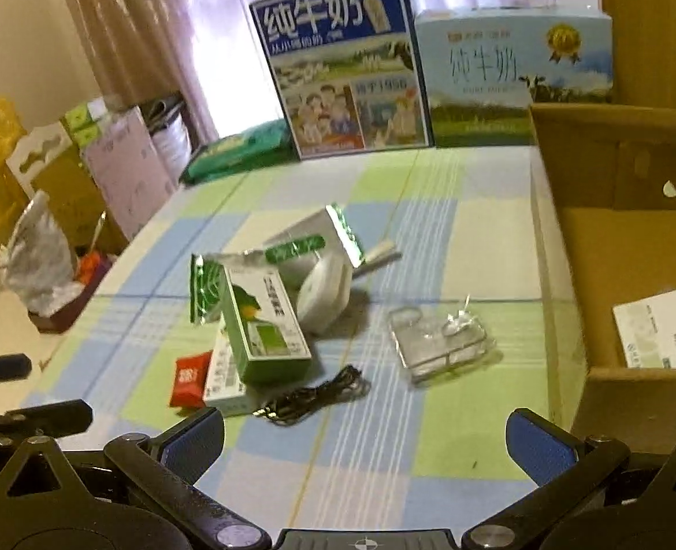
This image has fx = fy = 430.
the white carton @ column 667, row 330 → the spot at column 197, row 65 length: 174 cm
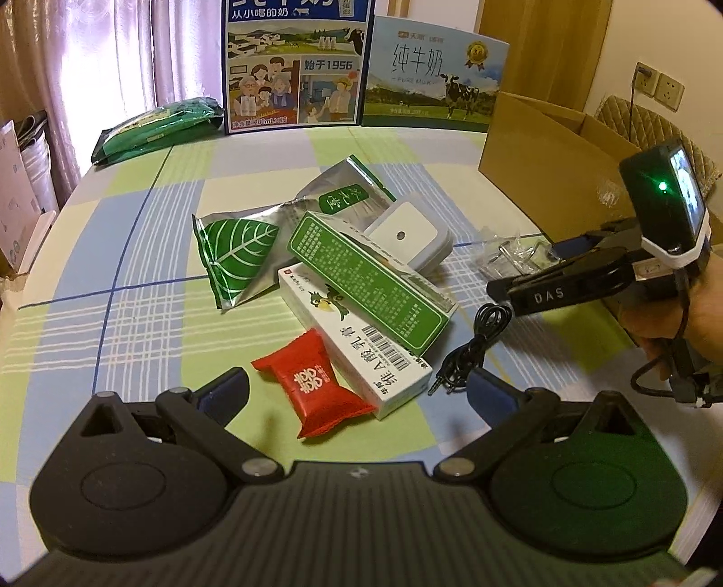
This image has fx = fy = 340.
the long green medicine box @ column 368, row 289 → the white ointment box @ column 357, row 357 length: 4 cm
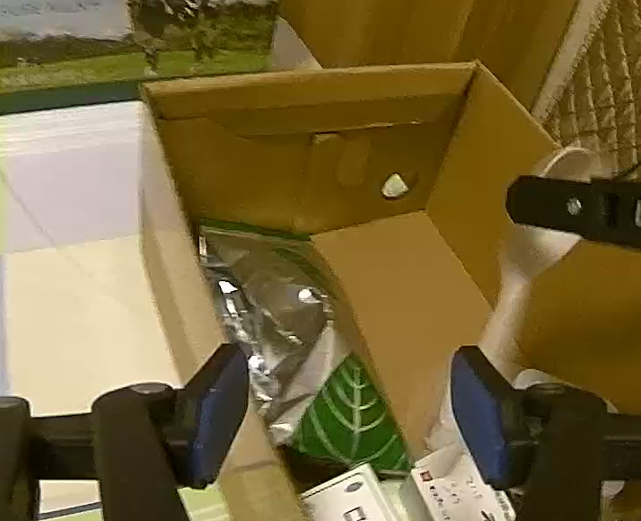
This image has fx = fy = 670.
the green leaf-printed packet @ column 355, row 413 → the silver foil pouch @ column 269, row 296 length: 8 cm
